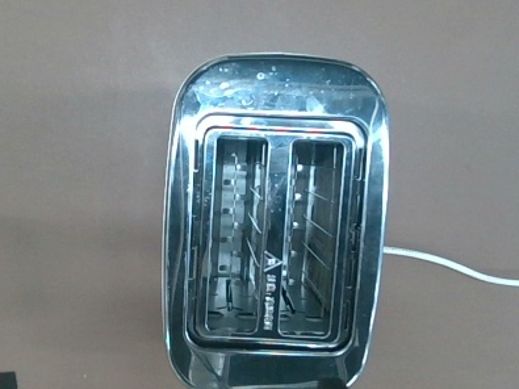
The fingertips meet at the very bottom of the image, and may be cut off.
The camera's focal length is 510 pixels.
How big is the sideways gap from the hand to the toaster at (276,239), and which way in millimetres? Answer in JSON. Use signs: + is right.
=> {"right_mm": 62}
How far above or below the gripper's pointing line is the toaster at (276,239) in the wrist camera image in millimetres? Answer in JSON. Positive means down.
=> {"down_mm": -11}
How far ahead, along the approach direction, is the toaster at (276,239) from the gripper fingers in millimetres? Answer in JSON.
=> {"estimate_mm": 197}
